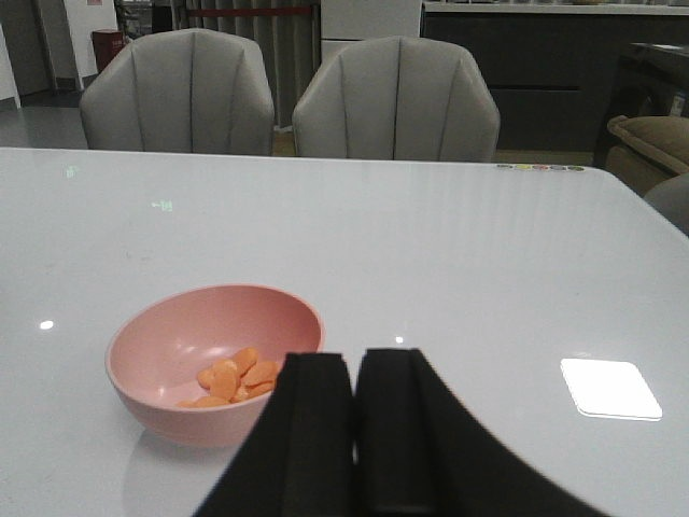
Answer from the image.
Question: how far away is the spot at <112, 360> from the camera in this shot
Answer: 33.0 centimeters

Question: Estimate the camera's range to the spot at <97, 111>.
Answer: 129.8 centimeters

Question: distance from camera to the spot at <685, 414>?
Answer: 36.9 centimeters

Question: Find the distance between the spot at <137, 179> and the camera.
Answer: 79.7 centimeters

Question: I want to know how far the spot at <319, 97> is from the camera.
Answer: 125.1 centimeters

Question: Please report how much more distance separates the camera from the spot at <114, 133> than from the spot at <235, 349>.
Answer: 92.7 centimeters

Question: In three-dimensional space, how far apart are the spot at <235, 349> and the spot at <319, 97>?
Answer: 95.0 centimeters

